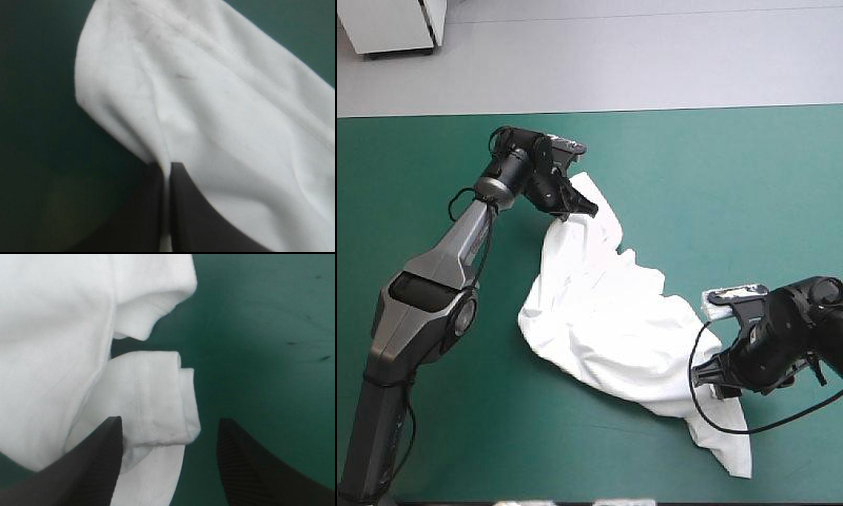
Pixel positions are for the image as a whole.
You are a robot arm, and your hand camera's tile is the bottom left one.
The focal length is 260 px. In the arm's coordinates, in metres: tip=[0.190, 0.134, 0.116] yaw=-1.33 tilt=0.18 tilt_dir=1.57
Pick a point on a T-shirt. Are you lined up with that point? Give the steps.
T-shirt: at (157, 406)
Spot straight below the gripper: (172, 424)
Offset right in the picture ≈ -0.008 m
Offset up in the picture ≈ 0.008 m
Picture right, in the arm's axes = (cos(yaw), sin(yaw)) = (cos(-1.33), sin(-1.33)) = (0.238, -0.971)
Picture up, in the arm's axes = (-sin(yaw), cos(yaw)) = (0.971, 0.238)
Move = offset right · picture right + offset up · picture up = -0.008 · (0.238, -0.971) + 0.008 · (0.971, 0.238) = (0.006, 0.010) m
New position = tip + move = (0.190, 0.134) + (0.006, 0.010) = (0.196, 0.144) m
Distance to move = √(0.006² + 0.010²) = 0.012 m
Lined up (within 0.02 m)? 0.012 < 0.02, so yes
